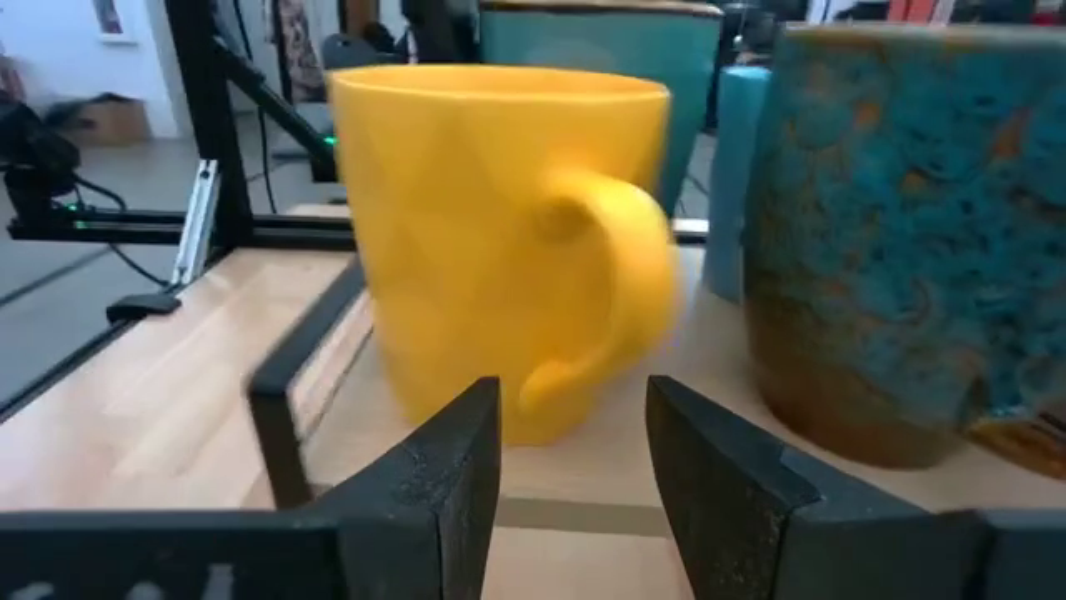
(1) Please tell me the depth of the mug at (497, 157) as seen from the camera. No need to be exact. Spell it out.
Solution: One hundred sixteen millimetres
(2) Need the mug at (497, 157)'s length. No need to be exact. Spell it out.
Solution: One hundred nineteen millimetres
